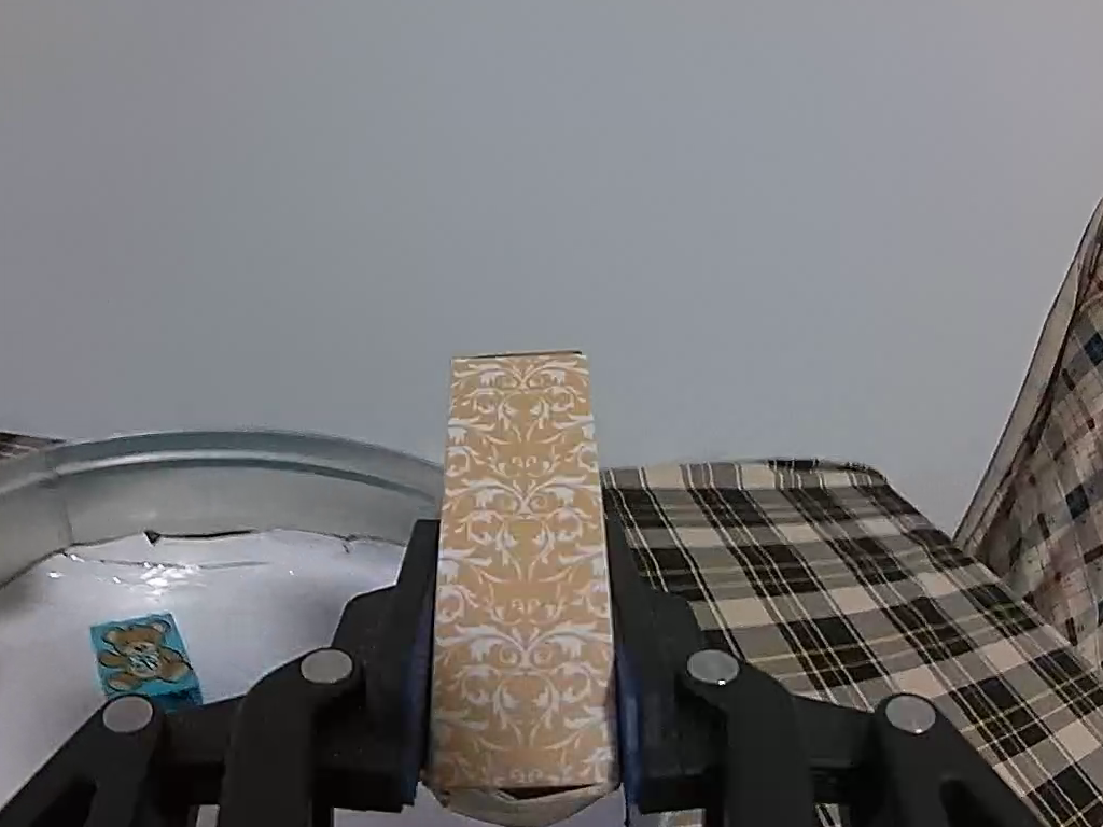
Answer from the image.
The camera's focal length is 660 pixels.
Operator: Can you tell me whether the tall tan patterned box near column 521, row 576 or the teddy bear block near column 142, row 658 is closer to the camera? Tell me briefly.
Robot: That's the tall tan patterned box.
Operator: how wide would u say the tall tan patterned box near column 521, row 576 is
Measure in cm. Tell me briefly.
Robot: Probably around 2.6 cm.
